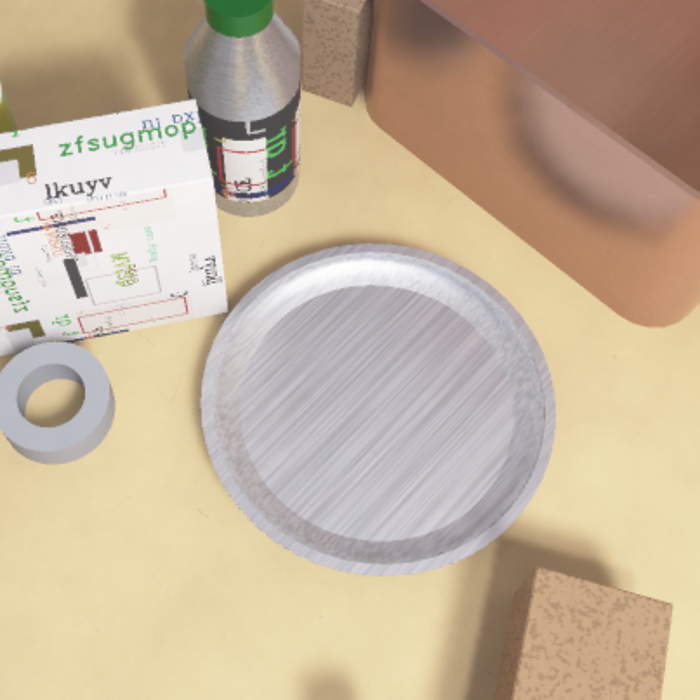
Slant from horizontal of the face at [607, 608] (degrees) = 0
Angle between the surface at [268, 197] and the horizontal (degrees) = 89
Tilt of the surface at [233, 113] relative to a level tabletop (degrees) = 90
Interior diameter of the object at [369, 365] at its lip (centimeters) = 16
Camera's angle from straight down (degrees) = 24
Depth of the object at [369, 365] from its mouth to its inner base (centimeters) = 1
